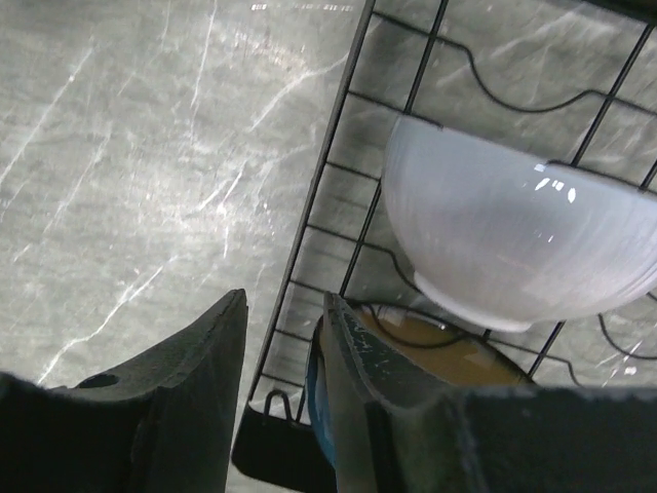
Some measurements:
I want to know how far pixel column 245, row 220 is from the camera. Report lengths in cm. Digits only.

26.6

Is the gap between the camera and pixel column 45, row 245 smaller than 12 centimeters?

No.

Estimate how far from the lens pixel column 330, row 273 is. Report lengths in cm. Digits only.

27.9

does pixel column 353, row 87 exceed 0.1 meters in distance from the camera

Yes.

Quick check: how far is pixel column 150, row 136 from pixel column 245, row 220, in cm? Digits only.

7.2

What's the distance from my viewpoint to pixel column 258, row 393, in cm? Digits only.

31.6

